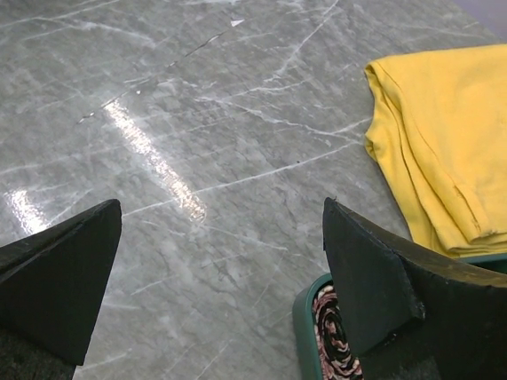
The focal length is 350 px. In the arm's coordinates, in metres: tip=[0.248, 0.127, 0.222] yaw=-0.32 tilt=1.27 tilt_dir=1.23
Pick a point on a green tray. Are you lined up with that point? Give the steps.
Green tray: pixel (496, 262)
Going straight down, the gripper lands at: (214, 266)
Error right in the image ≈ 0.236 m
Error up in the image ≈ -0.002 m
Image right, in the arm's axes = (cos(yaw), sin(yaw)) = (cos(-0.32), sin(-0.32)) = (0.949, -0.315)
Image up, in the arm's axes = (-sin(yaw), cos(yaw)) = (0.315, 0.949)
Move = error right * image right + error up * image up = 0.236 * (0.949, -0.315) + (-0.002) * (0.315, 0.949) = (0.223, -0.076) m
New position = tip + move = (0.248, 0.127) + (0.223, -0.076) = (0.471, 0.051) m
Length of the move = sqrt(0.223^2 + (-0.076)^2) = 0.236 m
Lined up (within 0.02 m)? 0.236 >= 0.02, so no
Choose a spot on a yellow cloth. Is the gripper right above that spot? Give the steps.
Yellow cloth: pixel (437, 136)
Going straight down, the gripper lands at: (214, 266)
Error right in the image ≈ 0.242 m
Error up in the image ≈ 0.138 m
Image right, in the arm's axes = (cos(yaw), sin(yaw)) = (cos(-0.32), sin(-0.32)) = (0.949, -0.315)
Image up, in the arm's axes = (-sin(yaw), cos(yaw)) = (0.315, 0.949)
Move = error right * image right + error up * image up = 0.242 * (0.949, -0.315) + 0.138 * (0.315, 0.949) = (0.273, 0.055) m
New position = tip + move = (0.248, 0.127) + (0.273, 0.055) = (0.521, 0.182) m
Length of the move = sqrt(0.273^2 + 0.055^2) = 0.278 m
Lined up (within 0.02 m)? 0.278 >= 0.02, so no
